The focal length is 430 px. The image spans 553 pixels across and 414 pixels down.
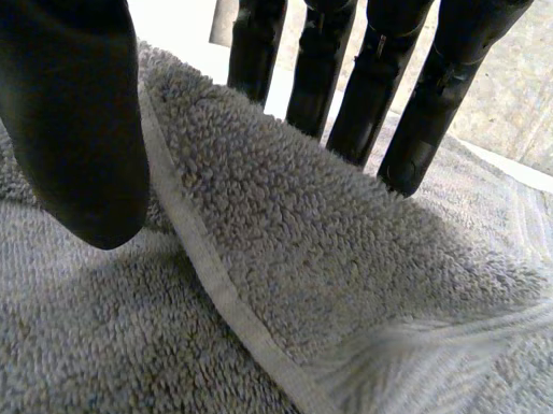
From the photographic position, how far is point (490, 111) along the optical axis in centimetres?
56.5

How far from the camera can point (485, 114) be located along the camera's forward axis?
569 mm

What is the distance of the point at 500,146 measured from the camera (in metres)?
0.566

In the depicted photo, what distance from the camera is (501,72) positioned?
54.9 centimetres

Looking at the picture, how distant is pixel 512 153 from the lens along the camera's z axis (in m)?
0.559

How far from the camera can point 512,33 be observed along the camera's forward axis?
1.750ft

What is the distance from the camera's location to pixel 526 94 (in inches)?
21.17

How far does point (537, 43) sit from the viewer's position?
1.709 feet

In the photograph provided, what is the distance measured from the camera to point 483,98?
567 mm
